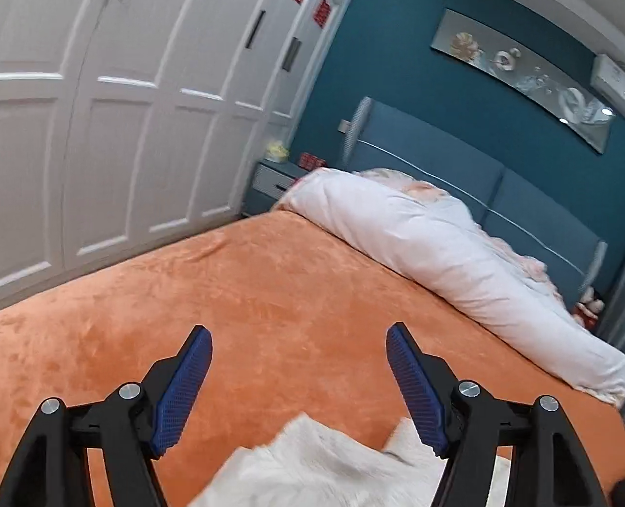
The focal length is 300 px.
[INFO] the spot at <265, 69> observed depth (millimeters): 1403
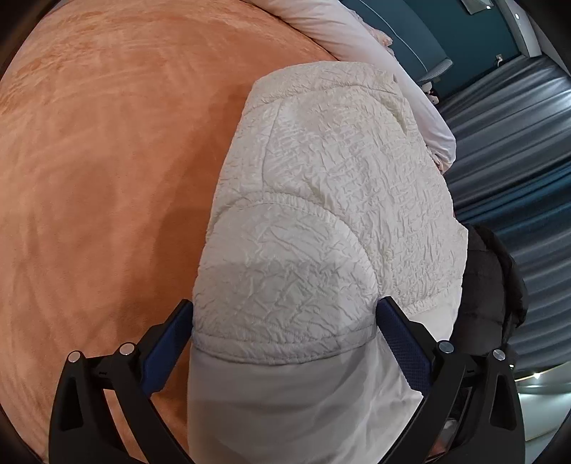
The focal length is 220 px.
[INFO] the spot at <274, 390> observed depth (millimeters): 82
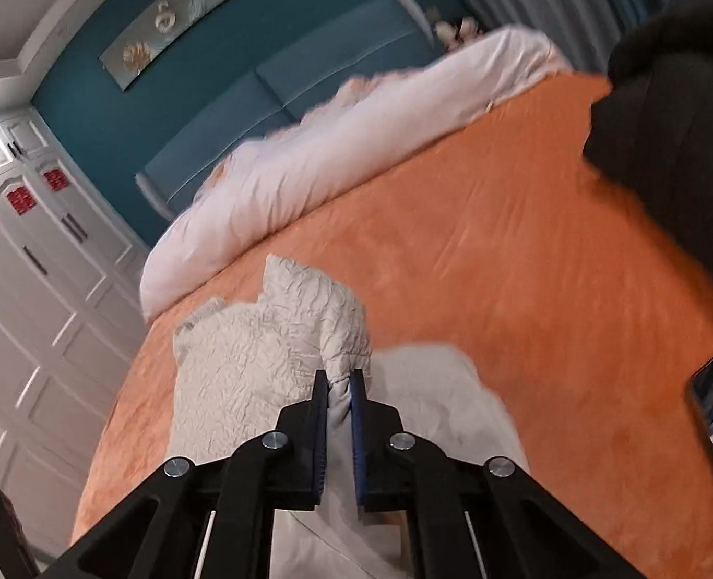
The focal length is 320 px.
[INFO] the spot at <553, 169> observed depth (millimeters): 396
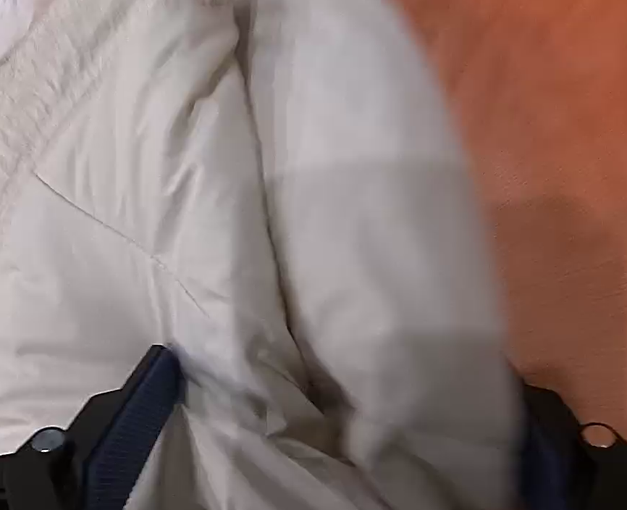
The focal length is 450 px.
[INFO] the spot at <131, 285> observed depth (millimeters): 123
